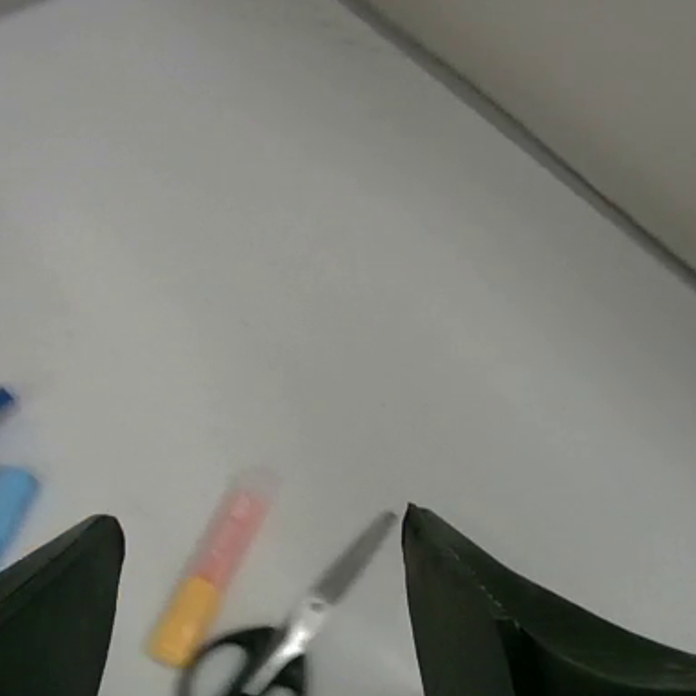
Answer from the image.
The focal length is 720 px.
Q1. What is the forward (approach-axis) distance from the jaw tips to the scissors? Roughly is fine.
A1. Approximately 7 cm.

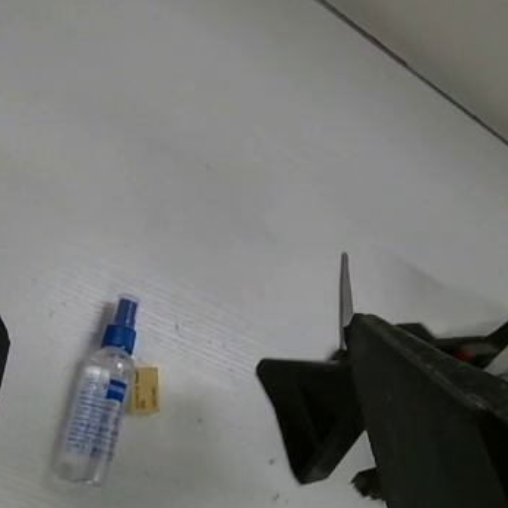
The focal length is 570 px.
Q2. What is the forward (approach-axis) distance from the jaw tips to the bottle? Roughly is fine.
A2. Approximately 7 cm.

